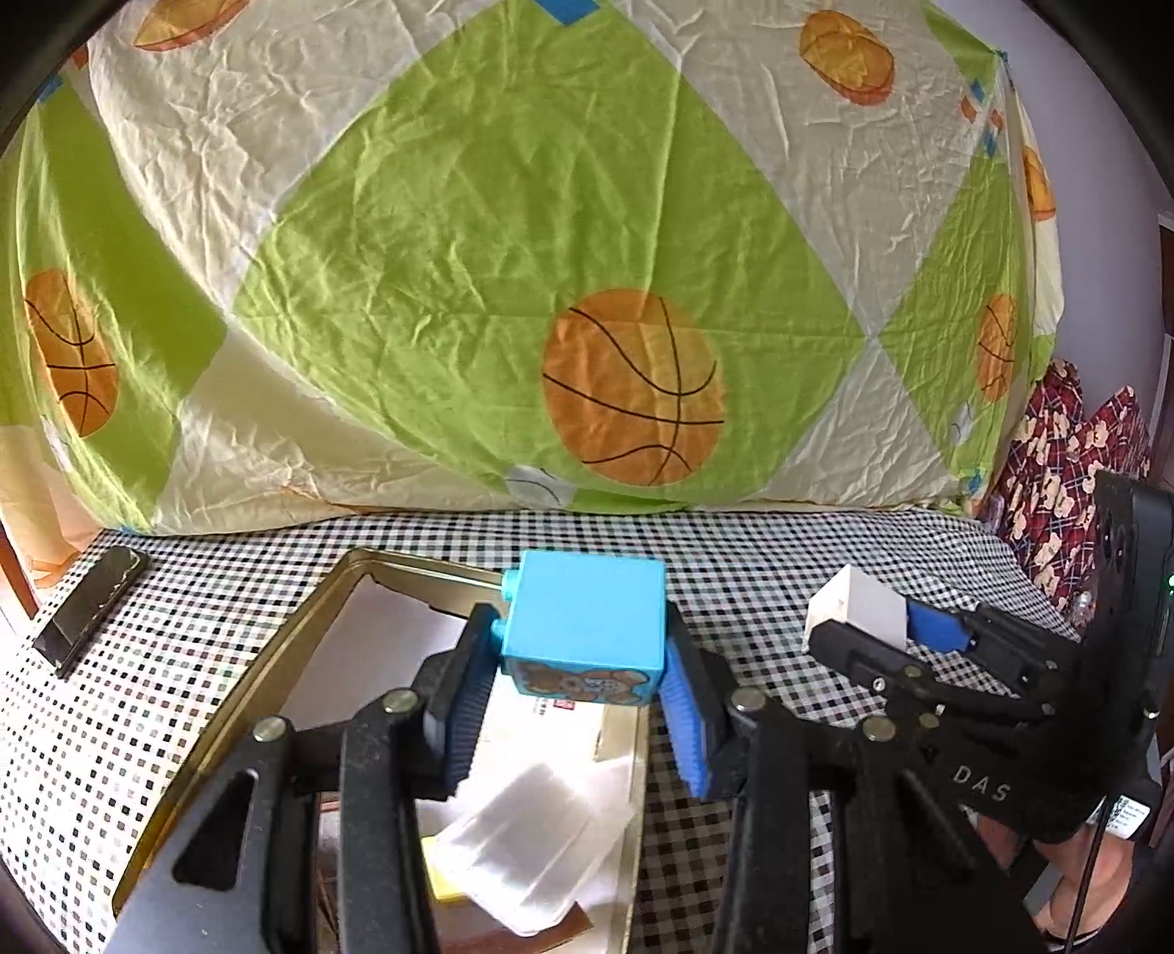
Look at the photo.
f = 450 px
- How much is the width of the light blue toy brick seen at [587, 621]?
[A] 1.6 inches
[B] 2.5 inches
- [A] 1.6 inches
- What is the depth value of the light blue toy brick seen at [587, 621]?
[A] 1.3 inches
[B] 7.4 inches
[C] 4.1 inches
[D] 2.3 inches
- [C] 4.1 inches
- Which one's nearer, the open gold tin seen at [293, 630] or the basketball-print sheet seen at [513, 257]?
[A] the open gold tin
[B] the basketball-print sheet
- [A] the open gold tin
